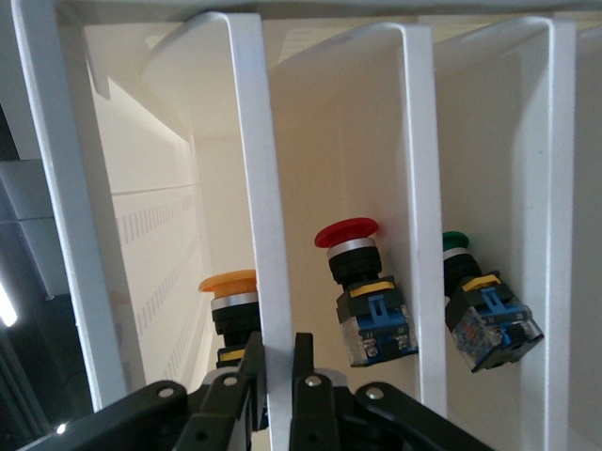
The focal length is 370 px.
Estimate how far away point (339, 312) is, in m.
0.208
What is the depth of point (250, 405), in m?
0.120
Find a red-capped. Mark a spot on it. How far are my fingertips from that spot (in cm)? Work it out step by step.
Where the fingertips would meet: at (281, 367), depth: about 16.4 cm
Red-capped: at (340, 232), depth: about 20.6 cm
Forward = object depth - fingertip depth = 20.6 - 16.4 = 4.2 cm
Right of the fingertips: about 3.1 cm
Down from the fingertips: about -6.1 cm
Distance = sqrt(forward^2 + right^2 + down^2) = sqrt(4.2^2 + 3.1^2 + (-6.1)^2) = 8.0 cm
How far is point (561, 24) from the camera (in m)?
0.152
